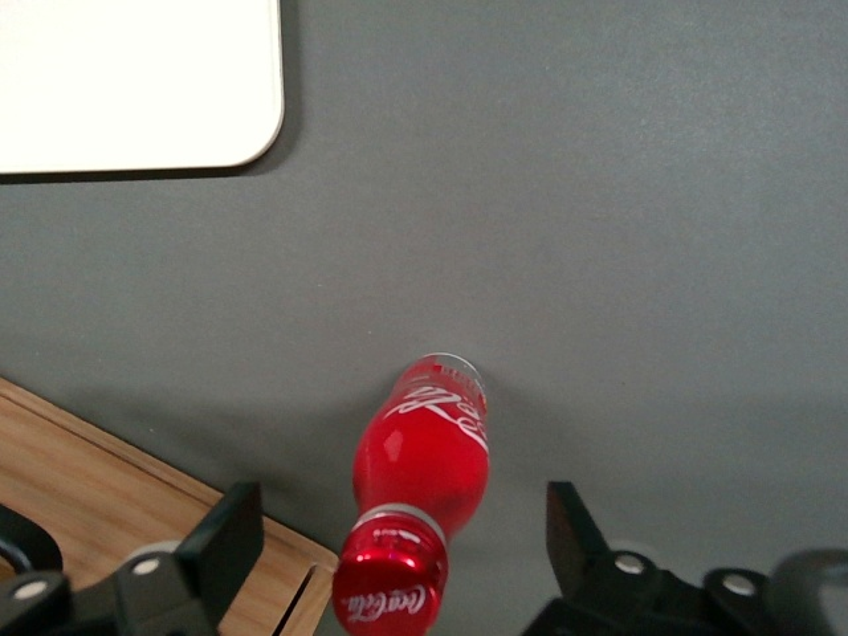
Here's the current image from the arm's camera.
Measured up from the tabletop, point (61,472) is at 6.0 cm.
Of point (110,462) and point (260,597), point (260,597) is higher.
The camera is 30.1 cm above the tabletop.
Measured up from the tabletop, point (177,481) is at 2.6 cm.
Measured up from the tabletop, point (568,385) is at 0.0 cm.
